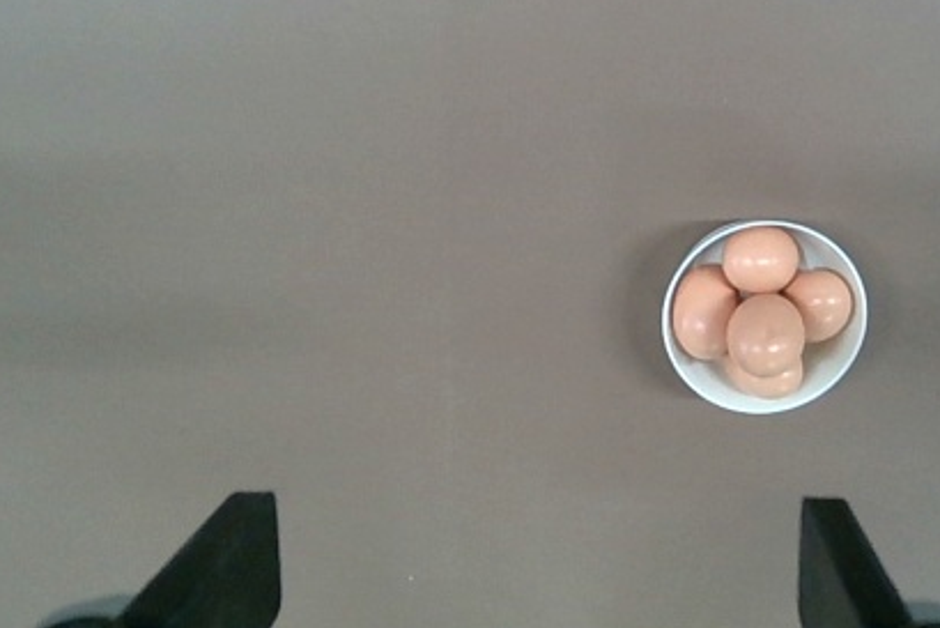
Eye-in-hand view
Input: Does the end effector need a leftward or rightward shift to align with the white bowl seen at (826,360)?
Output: Pretty sure it's right.
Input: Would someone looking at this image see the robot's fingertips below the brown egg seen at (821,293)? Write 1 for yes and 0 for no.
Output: 1.
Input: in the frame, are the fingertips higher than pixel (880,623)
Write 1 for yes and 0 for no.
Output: 1.
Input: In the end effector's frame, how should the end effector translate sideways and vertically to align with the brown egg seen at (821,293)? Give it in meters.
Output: The alignment correction needed for the brown egg seen at (821,293) in gripper coordinates is 0.137 metres right and 0.038 metres down.
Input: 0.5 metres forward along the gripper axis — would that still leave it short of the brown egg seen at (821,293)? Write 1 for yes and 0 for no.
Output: 0
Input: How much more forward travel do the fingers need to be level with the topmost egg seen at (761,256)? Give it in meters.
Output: The topmost egg seen at (761,256) is 0.338 metres ahead.
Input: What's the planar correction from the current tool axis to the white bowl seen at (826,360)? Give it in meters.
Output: The sideways and vertical offset from the gripper's axis to the white bowl seen at (826,360) is 0.145 metres right and 0.081 metres down.
